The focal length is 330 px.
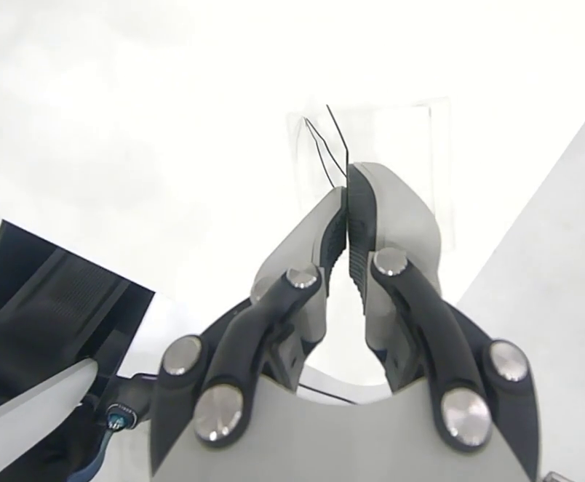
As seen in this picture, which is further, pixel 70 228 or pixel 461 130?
pixel 70 228

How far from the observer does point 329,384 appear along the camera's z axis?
46.29 inches

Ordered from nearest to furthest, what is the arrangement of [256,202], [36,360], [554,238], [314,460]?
[314,460]
[256,202]
[36,360]
[554,238]

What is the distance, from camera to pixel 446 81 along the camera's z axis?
0.182 metres

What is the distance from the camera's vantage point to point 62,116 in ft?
0.826

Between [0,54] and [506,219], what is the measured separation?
0.373 meters

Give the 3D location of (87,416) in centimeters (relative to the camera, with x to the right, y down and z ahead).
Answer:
(-45.0, 38.1, 91.7)

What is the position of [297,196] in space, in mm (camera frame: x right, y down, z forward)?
(5, -34, 236)

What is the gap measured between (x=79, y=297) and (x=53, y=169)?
0.555 meters

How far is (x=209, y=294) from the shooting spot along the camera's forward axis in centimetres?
28.5

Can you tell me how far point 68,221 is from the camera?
285 mm

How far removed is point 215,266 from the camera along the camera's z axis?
0.898ft

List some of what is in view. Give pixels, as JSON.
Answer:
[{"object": "small clear sheet", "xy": [434, 174]}, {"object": "thin black zip tie strand", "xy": [346, 155]}]

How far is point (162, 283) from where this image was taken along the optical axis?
0.291 m

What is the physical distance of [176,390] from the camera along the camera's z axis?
0.255ft

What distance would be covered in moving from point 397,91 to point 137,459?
1679mm

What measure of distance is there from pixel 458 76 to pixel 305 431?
0.208 m

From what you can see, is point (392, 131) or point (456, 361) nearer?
point (456, 361)
